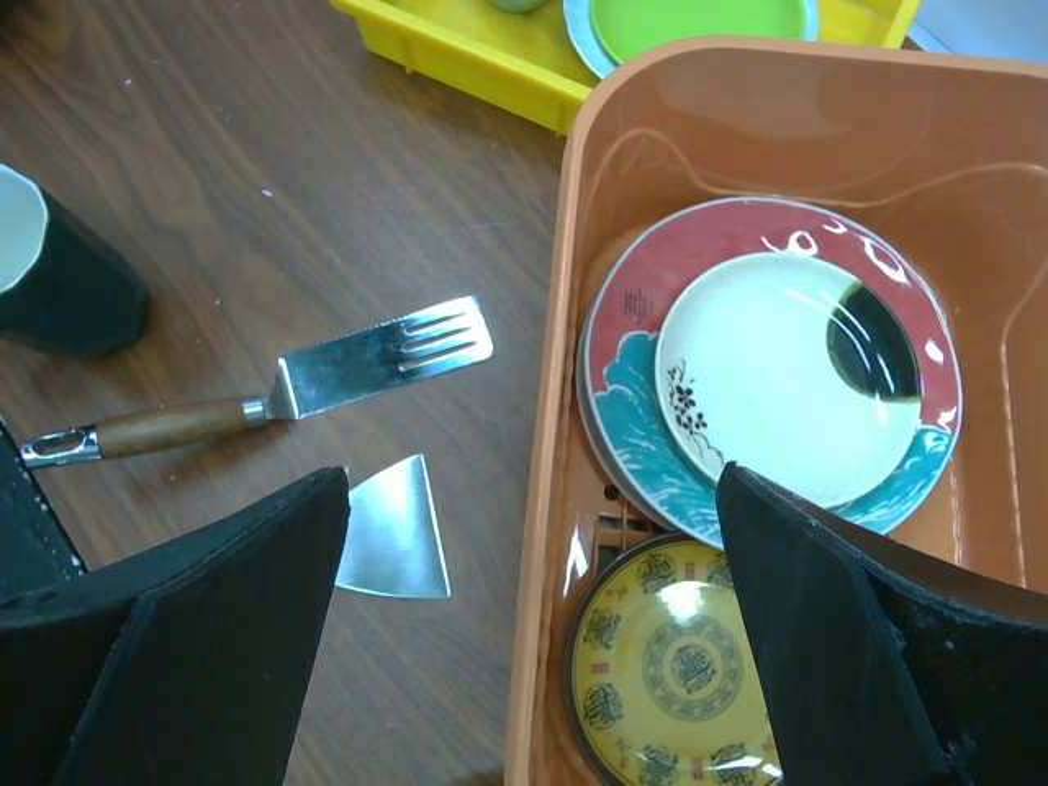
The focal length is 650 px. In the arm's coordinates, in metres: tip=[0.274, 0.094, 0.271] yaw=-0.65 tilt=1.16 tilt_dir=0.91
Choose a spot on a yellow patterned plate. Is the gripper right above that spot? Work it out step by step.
Yellow patterned plate: pixel (667, 711)
Where the gripper would land: (529, 522)
Error right in the picture ≈ 0.075 m
Error up in the picture ≈ -0.087 m
Picture right, in the arm's axes = (cos(yaw), sin(yaw)) = (cos(-0.65), sin(-0.65)) = (0.796, -0.605)
Picture up, in the arm's axes = (-sin(yaw), cos(yaw)) = (0.605, 0.796)
Move = error right × picture right + error up × picture up = 0.075 × (0.796, -0.605) + (-0.087) × (0.605, 0.796) = (0.007, -0.115) m
New position = tip + move = (0.274, 0.094) + (0.007, -0.115) = (0.281, -0.021) m
Distance to move = √(0.007² + (-0.115)²) = 0.115 m
Lined up (within 0.02 m)? 0.115 ≥ 0.02, so no
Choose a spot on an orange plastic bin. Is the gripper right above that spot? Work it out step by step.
Orange plastic bin: pixel (914, 143)
Where the gripper would land: (529, 522)
Error right in the picture ≈ 0.201 m
Error up in the picture ≈ 0.200 m
Picture right, in the arm's axes = (cos(yaw), sin(yaw)) = (cos(-0.65), sin(-0.65)) = (0.796, -0.605)
Picture up, in the arm's axes = (-sin(yaw), cos(yaw)) = (0.605, 0.796)
Move = error right × picture right + error up × picture up = 0.201 × (0.796, -0.605) + 0.200 × (0.605, 0.796) = (0.281, 0.038) m
New position = tip + move = (0.274, 0.094) + (0.281, 0.038) = (0.555, 0.132) m
Distance to move = √(0.281² + 0.038²) = 0.284 m
Lined up (within 0.02 m)? 0.284 ≥ 0.02, so no
